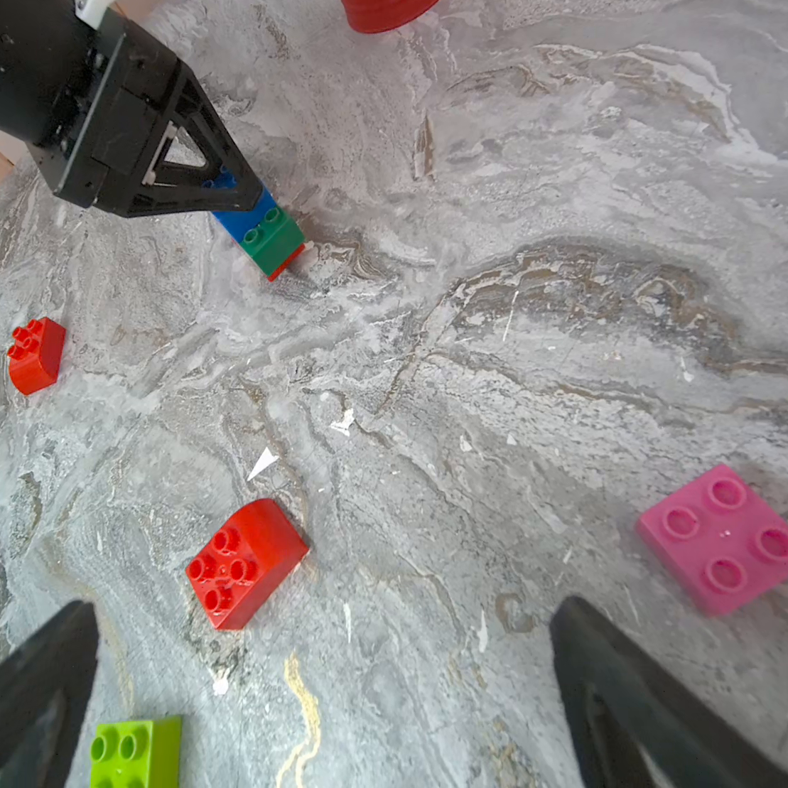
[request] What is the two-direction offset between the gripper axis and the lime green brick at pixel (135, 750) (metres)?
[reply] left: 0.081 metres, down: 0.137 metres
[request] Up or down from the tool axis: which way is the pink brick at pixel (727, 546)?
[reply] down
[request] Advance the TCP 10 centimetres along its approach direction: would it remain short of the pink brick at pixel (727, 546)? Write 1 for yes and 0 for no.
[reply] 0
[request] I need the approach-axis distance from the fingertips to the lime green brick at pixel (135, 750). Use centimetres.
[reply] around 4.5 centimetres
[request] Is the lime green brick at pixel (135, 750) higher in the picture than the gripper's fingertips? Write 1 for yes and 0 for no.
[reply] 0
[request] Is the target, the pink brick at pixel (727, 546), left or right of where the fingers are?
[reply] right
